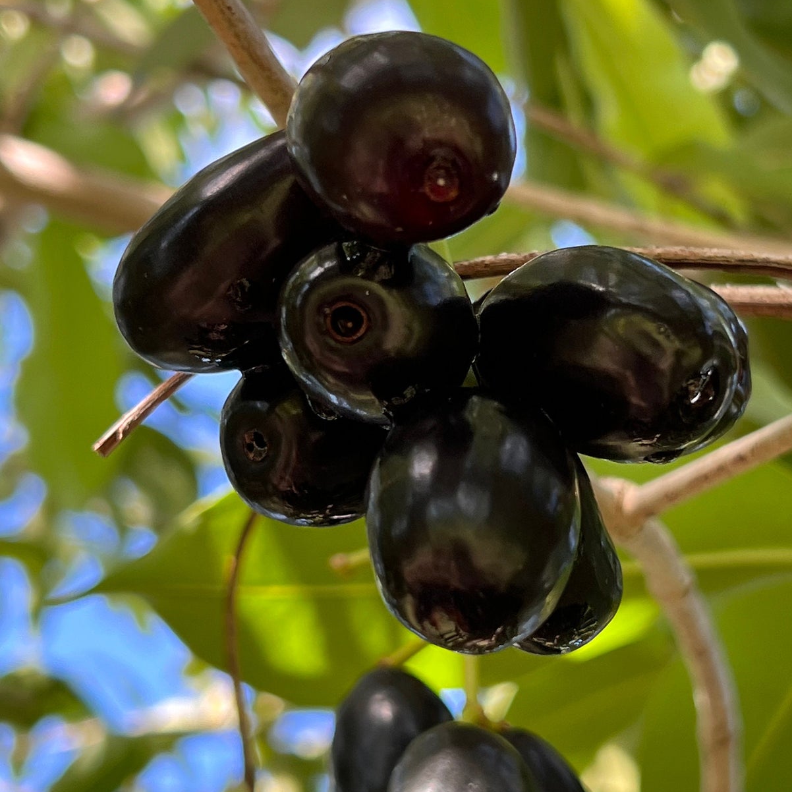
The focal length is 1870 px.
The physical width of the ripe purple fruit at (616, 352) comes out to 1.7 cm.
The physical width of the cluster of dark fruit at (414, 347) comes out to 5.0 cm.
In camera coordinates, the cluster of dark fruit at (414, 347) has a depth of 15.8 cm.
The distance from the camera to the ripe purple fruit at (616, 352) comes out to 15.9 cm.
